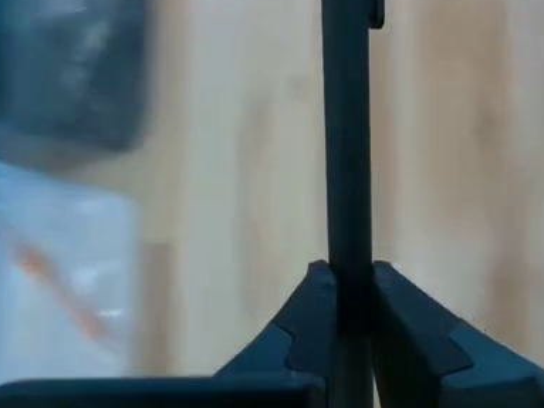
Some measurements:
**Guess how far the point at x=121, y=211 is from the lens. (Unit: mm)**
291 mm

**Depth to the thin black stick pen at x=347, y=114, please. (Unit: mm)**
92 mm

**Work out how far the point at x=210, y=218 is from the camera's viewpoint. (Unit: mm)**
246 mm

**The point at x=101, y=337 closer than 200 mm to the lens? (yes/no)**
no

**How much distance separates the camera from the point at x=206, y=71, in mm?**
263 mm

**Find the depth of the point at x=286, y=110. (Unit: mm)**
225 mm

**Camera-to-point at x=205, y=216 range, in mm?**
248 mm

